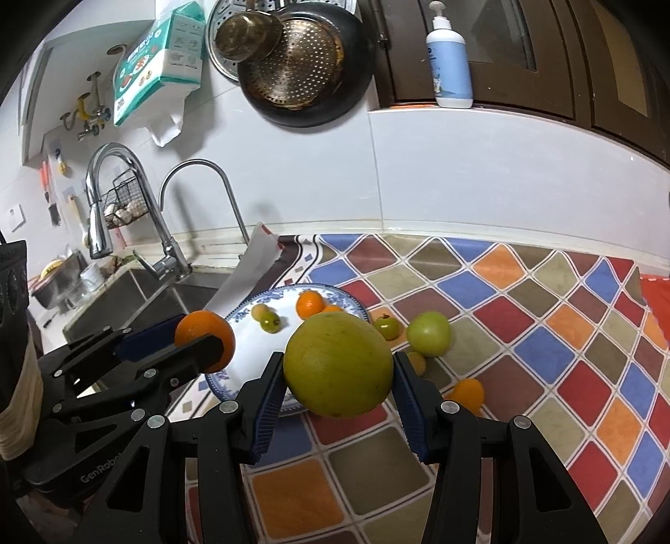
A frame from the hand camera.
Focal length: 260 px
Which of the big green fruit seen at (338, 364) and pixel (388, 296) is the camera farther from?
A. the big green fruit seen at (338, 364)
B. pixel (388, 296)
B
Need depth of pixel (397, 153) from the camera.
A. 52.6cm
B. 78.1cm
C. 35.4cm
C
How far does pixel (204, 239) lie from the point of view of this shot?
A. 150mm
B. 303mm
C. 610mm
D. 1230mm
C
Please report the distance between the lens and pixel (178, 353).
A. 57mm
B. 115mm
B
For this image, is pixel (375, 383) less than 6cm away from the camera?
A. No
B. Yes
A
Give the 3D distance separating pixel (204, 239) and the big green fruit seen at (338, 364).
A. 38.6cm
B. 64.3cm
B
